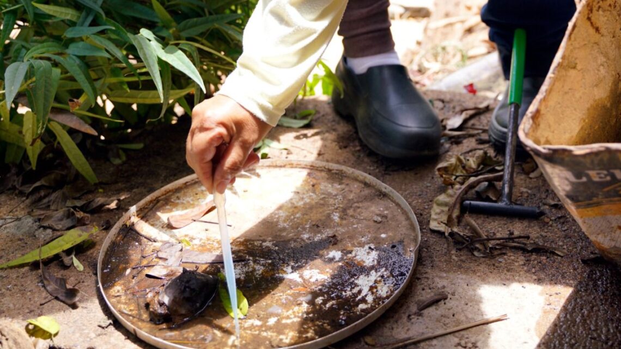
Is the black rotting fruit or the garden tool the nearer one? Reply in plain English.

Of the black rotting fruit and the garden tool, nearest the camera position is the black rotting fruit.

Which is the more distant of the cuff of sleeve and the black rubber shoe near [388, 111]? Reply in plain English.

Checking the cuff of sleeve against the black rubber shoe near [388, 111], the farther from the camera turns out to be the black rubber shoe.

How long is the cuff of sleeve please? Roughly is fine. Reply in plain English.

Physically, the cuff of sleeve is about 8 cm in length.

